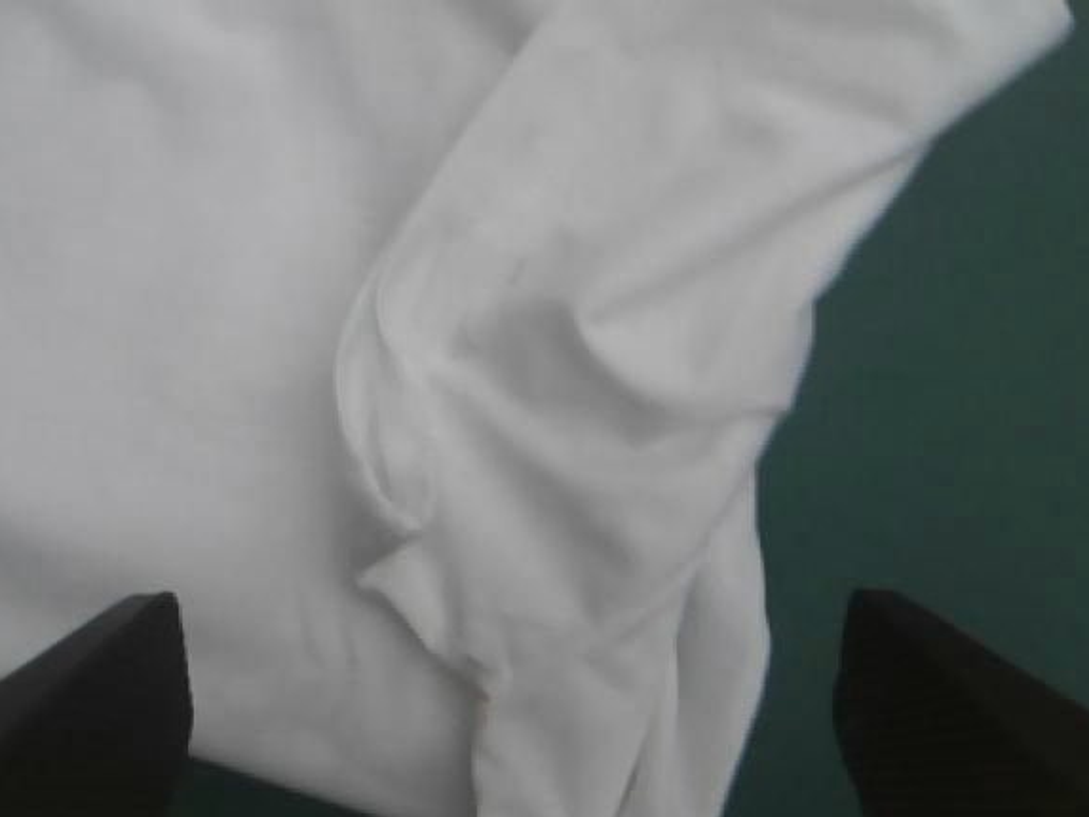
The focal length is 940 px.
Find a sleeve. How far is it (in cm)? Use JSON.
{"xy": [576, 337], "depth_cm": 18.4}
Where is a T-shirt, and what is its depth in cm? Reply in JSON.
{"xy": [373, 327], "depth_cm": 20.3}
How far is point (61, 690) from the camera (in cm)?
9.3
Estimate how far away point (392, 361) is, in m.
0.202
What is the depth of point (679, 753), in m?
0.200
